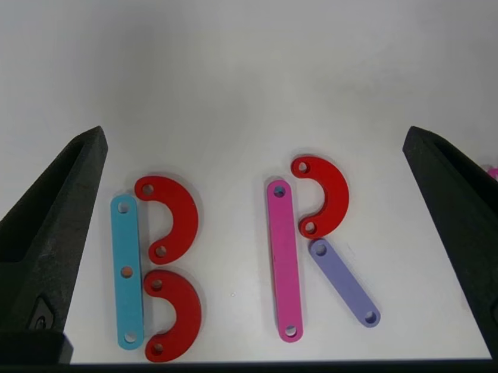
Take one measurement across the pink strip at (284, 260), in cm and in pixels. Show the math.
Actual size ≈ 13.2 cm
Opposite edges: (278, 179), (291, 342)
Apparent size = sqrt((291 - 278)^2 + (342 - 179)^2) = 164 px
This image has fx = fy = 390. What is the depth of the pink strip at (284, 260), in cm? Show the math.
Distance = focal length * actual size / apparent size = 390 * 13.2 / 164 = 31.4 cm
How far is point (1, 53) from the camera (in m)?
0.313
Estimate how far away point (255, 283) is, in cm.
31.7
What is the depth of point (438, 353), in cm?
32.6
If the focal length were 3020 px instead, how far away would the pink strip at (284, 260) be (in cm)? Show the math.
Distance = focal length * actual size / apparent size = 3020 * 13.2 / 164 = 243.1 cm
